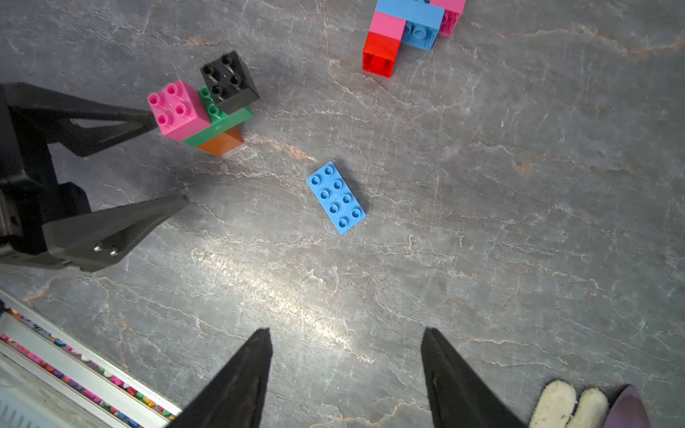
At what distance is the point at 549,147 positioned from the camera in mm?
251

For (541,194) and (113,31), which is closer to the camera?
(541,194)

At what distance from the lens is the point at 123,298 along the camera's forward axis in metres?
0.271

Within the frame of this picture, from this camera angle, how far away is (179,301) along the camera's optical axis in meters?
0.268

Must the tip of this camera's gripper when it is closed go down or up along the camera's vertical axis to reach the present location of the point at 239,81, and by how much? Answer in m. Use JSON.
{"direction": "up", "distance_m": 0.141}

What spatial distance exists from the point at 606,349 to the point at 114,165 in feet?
1.849

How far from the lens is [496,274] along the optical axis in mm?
253

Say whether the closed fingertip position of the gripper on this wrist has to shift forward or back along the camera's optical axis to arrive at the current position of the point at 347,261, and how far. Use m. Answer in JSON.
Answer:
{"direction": "forward", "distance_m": 0.165}

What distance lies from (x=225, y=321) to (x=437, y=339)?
253 mm

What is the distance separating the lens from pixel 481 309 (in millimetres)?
253

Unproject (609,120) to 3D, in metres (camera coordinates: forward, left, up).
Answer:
(0.249, -0.275, 0.085)

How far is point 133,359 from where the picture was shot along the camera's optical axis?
10.63 inches

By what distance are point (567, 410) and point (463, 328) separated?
125 millimetres

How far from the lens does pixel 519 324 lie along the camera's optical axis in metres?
0.252

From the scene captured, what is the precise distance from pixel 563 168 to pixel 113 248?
0.425 meters

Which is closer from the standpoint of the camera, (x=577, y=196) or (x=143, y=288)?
(x=577, y=196)

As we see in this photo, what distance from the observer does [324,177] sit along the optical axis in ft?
0.793

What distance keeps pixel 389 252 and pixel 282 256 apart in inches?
4.58

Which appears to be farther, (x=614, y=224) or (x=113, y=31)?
(x=113, y=31)

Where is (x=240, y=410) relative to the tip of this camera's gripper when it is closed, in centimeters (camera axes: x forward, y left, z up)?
(-2.0, 3.3, -0.9)

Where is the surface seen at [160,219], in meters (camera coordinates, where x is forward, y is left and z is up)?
(0.211, 0.163, -0.009)

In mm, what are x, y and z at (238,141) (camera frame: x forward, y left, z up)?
(256, 114, 66)

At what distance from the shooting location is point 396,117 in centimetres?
25.8

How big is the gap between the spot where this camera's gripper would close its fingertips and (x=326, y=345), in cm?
18.8

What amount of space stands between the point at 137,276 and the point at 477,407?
34.0cm
